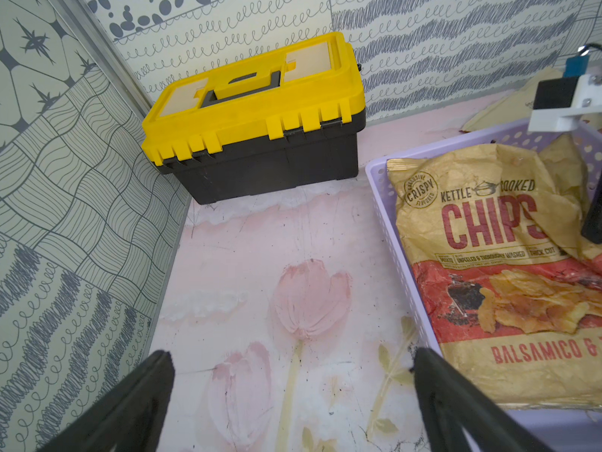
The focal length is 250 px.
Tell me how far into the scene point (280,149) sits, measured from the camera.
A) 16 in
B) 34 in
Answer: A)
farther from camera: point (558,277) or point (59,105)?
A) point (59,105)
B) point (558,277)
Answer: A)
Need depth of point (65,259) from the camera.
A) 19 in
B) 29 in
C) 13 in
Answer: C)
